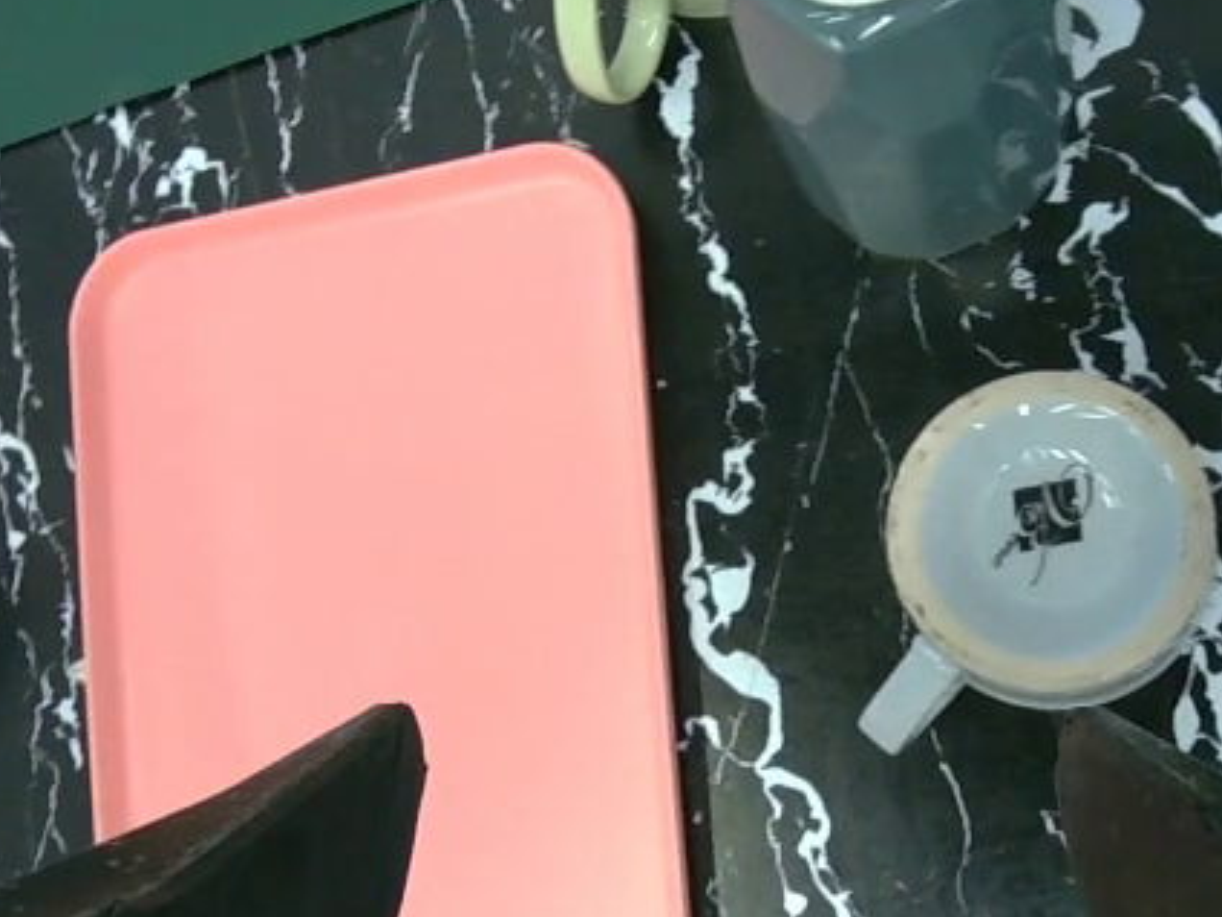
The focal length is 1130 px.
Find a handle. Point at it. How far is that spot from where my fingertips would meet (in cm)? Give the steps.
Where the fingertips would meet: at (735, 736), depth ≈ 14.9 cm
Handle: at (926, 679), depth ≈ 31.2 cm
Ahead = object depth - fingertip depth = 31.2 - 14.9 = 16.3 cm
Right of the fingertips ≈ 5.1 cm
Down from the fingertips ≈ 0.5 cm
Distance = √(ahead² + right² + down²) = √(16.3² + 5.1² + 0.5²) = 17.1 cm
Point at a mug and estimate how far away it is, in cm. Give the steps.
Location: (1047, 520)
Edge pixels: (888, 550), (1208, 592)
Apparent span = √((1208 - 888)² + (592 - 550)²) = 323 px
Actual span ≈ 8.6 cm
Depth = focal length · actual span / apparent span = 1130 · 8.6 / 323 = 30.1 cm
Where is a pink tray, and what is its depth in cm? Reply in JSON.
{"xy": [364, 402], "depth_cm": 38.5}
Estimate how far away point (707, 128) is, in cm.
35.6
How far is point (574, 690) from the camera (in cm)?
36.1
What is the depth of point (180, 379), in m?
0.406
